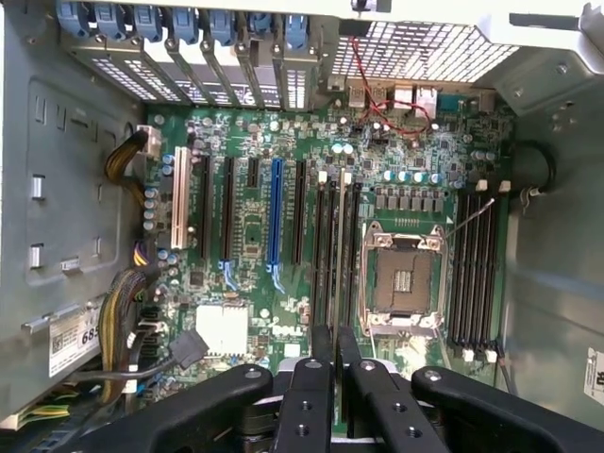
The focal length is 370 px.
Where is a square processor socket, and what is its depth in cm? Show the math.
Pixel: (403, 273)
Edges: (400, 314), (405, 251)
Size in the image = √((405 - 400)² + (314 - 251)²) = 63 px
True size ≈ 5.6 cm
Depth = focal length × true size / size in the image = 370 × 5.6 / 63 = 32.9 cm
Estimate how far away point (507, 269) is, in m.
0.330
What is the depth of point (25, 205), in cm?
19.5
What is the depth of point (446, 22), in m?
0.174
